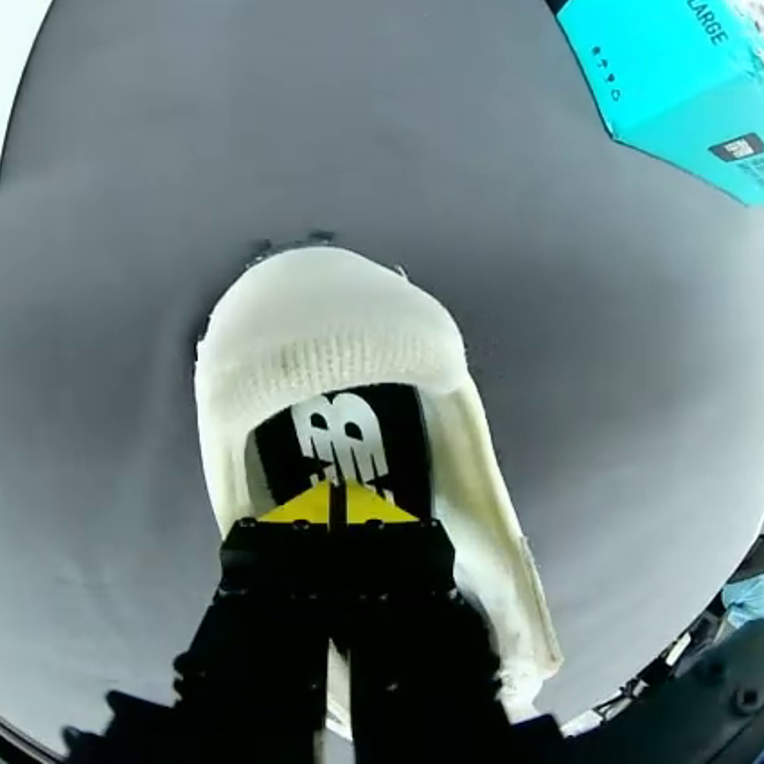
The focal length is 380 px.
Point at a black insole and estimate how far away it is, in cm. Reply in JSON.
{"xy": [362, 435], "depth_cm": 12.9}
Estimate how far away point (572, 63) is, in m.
0.19
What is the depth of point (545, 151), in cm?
18.4
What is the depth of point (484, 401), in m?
0.18
